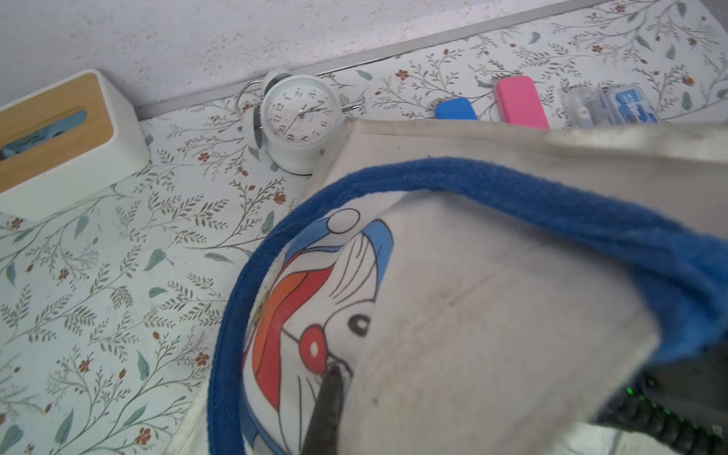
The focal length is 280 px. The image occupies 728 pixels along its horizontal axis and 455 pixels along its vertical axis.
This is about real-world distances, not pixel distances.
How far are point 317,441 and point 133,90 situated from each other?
0.515 meters

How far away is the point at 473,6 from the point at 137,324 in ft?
2.125

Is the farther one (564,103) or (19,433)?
(564,103)

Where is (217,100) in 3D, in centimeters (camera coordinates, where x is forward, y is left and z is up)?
(41.4, 22.5, 18.2)

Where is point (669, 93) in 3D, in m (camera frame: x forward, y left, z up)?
(0.418, -0.427, 0.177)

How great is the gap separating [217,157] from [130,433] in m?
0.321

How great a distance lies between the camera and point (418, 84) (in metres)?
0.418

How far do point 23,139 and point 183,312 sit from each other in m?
0.282

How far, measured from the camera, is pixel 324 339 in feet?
0.369

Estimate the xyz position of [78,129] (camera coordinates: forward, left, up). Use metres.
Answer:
(0.322, 0.352, 0.114)

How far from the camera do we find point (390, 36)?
1.484 feet

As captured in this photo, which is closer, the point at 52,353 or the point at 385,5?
the point at 52,353

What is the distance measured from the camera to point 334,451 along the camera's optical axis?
0.063m

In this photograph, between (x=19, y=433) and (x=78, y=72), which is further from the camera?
(x=78, y=72)

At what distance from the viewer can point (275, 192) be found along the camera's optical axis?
36.7 cm

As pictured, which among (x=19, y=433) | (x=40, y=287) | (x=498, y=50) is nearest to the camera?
(x=19, y=433)

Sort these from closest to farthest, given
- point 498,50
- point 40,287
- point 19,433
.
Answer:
point 19,433, point 40,287, point 498,50

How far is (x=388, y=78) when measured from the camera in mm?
420

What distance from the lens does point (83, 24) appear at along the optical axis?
301 mm

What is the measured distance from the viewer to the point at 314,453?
6.0 cm

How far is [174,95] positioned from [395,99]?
339mm

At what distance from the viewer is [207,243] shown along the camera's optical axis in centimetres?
34.7
